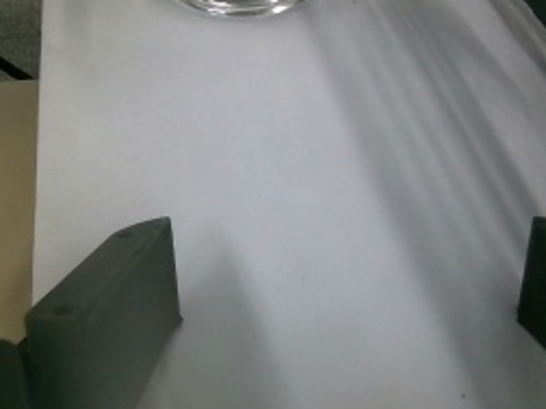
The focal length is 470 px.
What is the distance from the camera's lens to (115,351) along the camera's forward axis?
0.066 metres

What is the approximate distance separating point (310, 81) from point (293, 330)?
7.4cm

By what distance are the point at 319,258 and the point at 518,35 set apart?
0.322ft

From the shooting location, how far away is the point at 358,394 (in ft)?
0.302

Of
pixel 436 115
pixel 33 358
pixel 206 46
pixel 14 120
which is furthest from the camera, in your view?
pixel 14 120

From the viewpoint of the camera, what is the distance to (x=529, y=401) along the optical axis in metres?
0.088

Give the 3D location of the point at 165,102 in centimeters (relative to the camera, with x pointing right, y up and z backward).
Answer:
(-3.0, 2.9, -13.7)

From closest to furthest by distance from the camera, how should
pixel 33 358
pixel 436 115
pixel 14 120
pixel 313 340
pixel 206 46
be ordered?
pixel 33 358 < pixel 313 340 < pixel 436 115 < pixel 206 46 < pixel 14 120

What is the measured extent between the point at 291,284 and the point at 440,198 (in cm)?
4.3

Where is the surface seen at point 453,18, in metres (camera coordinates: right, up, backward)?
(0.058, 0.060, -0.148)

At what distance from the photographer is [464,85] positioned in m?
0.133

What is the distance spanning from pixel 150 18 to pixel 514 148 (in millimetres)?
119

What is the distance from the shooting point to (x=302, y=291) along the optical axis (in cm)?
10.5

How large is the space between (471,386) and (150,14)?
0.473 feet

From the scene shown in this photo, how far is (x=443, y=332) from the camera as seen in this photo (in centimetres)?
9.7

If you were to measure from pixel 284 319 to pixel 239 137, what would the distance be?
0.052m

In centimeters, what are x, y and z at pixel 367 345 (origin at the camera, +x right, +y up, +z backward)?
(2.0, -3.0, -9.7)

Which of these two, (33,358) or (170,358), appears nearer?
(33,358)

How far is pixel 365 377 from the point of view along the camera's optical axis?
9.4cm

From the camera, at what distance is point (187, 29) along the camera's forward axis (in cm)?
15.3

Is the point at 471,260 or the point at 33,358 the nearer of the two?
the point at 33,358

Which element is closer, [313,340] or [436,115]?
[313,340]

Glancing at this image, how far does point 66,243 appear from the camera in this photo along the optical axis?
116 mm
